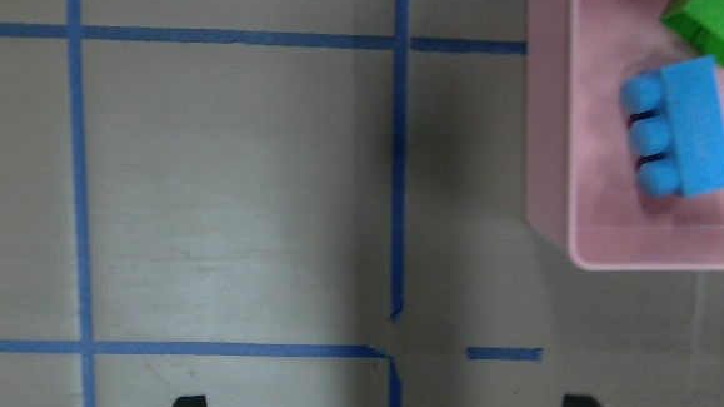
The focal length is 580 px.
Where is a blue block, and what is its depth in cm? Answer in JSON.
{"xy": [680, 130], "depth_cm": 40.5}
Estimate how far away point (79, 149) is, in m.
0.43
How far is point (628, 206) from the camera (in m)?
0.45
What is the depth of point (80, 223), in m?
0.44
